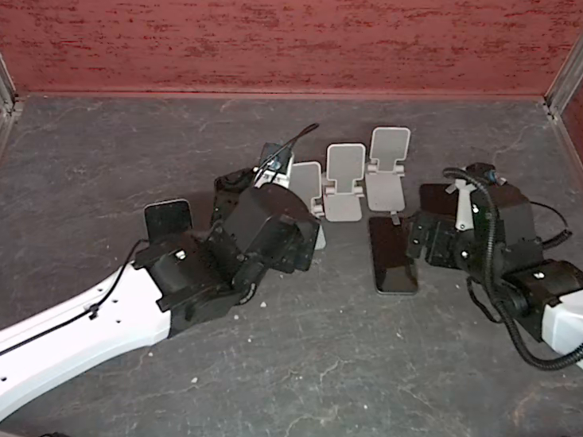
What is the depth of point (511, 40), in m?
1.155
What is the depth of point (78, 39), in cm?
114.9
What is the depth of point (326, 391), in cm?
85.4
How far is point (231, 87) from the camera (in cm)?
125.7
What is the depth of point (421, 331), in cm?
91.2
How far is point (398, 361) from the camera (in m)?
0.882
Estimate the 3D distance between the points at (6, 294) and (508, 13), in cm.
103.5
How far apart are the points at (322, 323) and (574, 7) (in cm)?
76.4
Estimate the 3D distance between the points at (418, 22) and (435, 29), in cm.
3.6
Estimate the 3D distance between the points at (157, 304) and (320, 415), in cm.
45.7
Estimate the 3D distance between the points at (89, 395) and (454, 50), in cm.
91.8
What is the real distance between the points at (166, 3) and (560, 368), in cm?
85.4
